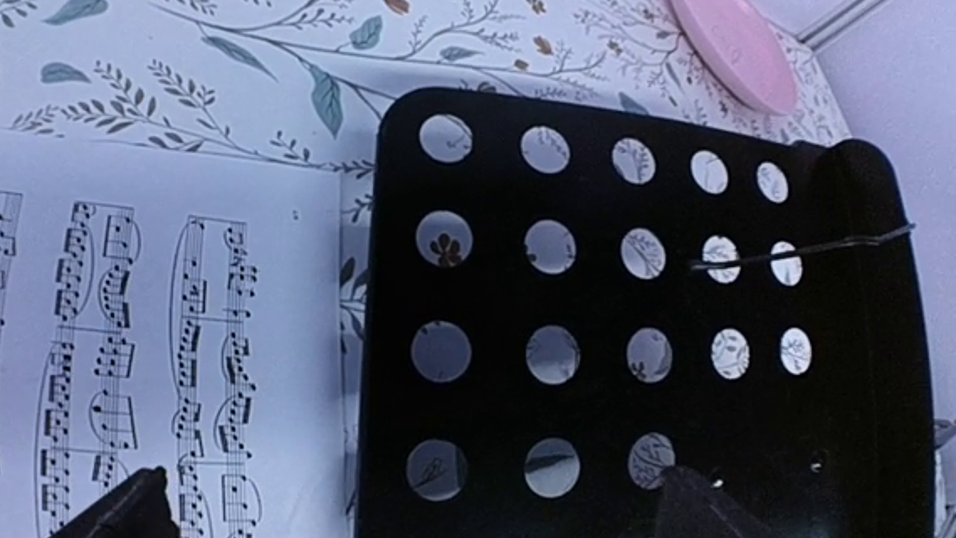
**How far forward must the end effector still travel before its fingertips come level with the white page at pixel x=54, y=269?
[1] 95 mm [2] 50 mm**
[1] 95 mm

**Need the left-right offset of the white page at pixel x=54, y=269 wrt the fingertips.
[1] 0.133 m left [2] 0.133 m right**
[1] 0.133 m left

